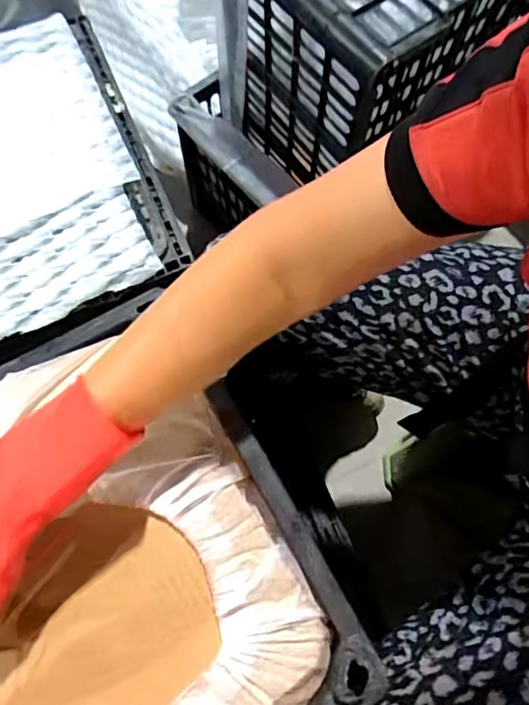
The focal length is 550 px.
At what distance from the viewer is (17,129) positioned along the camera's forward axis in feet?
1.96

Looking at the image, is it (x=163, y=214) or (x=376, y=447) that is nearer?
(x=163, y=214)

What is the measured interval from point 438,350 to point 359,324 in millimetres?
75

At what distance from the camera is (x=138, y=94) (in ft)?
3.23

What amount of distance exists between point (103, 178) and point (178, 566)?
1.269 ft

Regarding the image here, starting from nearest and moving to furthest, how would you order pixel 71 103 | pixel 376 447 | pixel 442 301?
pixel 442 301 → pixel 71 103 → pixel 376 447

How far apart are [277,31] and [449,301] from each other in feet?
1.40

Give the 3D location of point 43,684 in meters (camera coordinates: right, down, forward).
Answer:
(-0.140, 0.210, 0.371)

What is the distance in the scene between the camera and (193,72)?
3.146ft

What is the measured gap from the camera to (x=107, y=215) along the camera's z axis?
1.800 feet

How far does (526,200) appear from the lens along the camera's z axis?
0.831 ft

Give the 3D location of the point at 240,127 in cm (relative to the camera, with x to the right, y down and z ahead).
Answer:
(-3.9, -36.6, 85.3)

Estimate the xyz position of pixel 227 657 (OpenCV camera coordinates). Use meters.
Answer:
(-0.023, 0.194, 0.370)

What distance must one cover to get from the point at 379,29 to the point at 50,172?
0.38 metres

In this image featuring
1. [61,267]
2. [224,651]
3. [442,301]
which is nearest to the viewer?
[224,651]

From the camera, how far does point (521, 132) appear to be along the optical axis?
0.755 feet

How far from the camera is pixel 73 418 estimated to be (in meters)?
0.33

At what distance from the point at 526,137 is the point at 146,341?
232 millimetres

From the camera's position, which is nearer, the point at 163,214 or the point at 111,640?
the point at 111,640

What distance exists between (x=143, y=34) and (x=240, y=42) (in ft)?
1.20

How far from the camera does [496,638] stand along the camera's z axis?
0.40 metres

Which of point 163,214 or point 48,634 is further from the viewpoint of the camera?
point 163,214

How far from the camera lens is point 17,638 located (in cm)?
37.9
